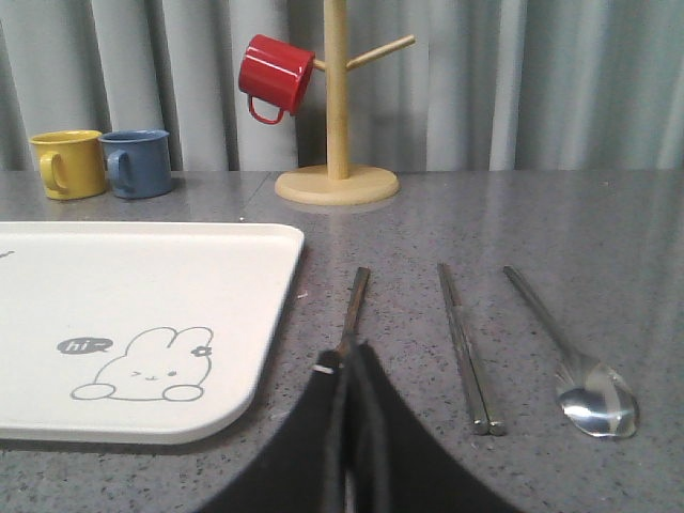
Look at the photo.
Report the depth value at the fork at pixel (357, 306).
34.3 cm
Report the depth value at the spoon at pixel (581, 374).
28.0 cm
If the gripper were to line up with the spoon at pixel (581, 374), would it shift left or right?
right
